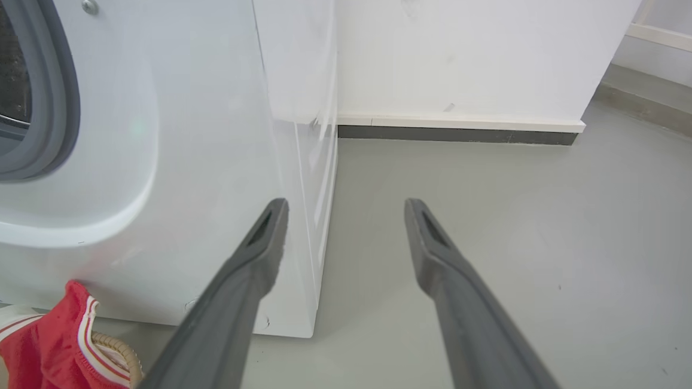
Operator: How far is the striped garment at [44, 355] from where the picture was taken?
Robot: 12.1 in or so.
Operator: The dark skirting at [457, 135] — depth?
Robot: Approximately 33.5 in.
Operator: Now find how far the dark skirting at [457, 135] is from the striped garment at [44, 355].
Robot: Approximately 36.4 in.
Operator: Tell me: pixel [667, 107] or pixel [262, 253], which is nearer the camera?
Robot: The nearer one is pixel [262, 253].
